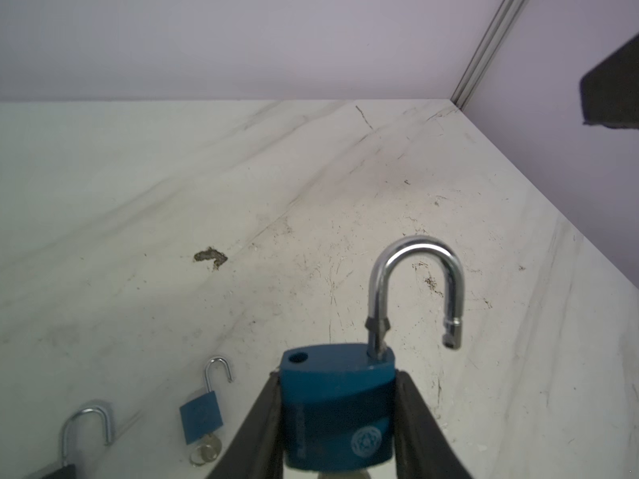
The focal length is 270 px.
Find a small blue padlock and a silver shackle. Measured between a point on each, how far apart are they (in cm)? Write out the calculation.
Small blue padlock: pixel (199, 413), depth ~ 20.0 cm
Silver shackle: pixel (412, 245), depth ~ 9.6 cm
Offset across the image ~ 17.7 cm
Depth offset = 20.0 - 9.6 = 10.4 cm
Straight-line distance = sqrt(offset across the image**2 + depth offset**2) = sqrt(17.7**2 + 10.4**2) = 20.5 cm
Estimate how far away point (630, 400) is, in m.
0.31
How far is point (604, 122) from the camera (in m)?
0.09
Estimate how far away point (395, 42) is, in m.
0.51
